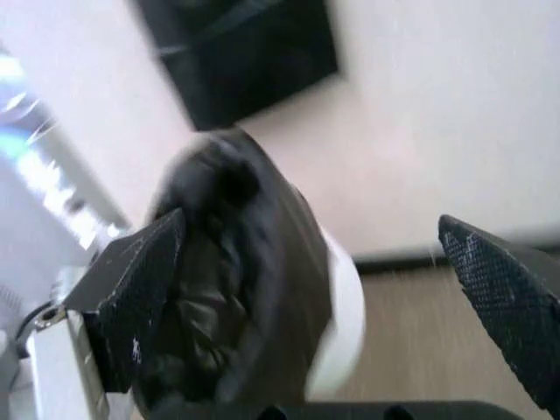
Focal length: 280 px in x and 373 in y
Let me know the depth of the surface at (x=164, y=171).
67.9 cm
